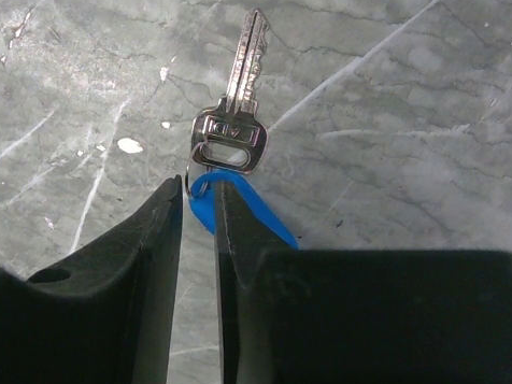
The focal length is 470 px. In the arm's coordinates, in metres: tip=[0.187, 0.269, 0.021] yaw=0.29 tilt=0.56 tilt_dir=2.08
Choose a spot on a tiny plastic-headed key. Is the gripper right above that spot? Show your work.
Tiny plastic-headed key: at (229, 132)
Spot straight below the gripper: (205, 173)
Offset right in the picture ≈ 0.009 m
Offset up in the picture ≈ 0.016 m
Picture right, in the arm's axes = (cos(yaw), sin(yaw)) = (cos(0.29), sin(0.29)) = (0.958, 0.286)
Picture up, in the arm's axes = (-sin(yaw), cos(yaw)) = (-0.286, 0.958)
Move = offset right · picture right + offset up · picture up = 0.009 · (0.958, 0.286) + 0.016 · (-0.286, 0.958) = (0.004, 0.018) m
Goal = tip + move = (0.187, 0.269) + (0.004, 0.018) = (0.191, 0.287) m
Distance to move = √(0.004² + 0.018²) = 0.018 m
Lined up (within 0.02 m)? 0.018 < 0.02, so yes
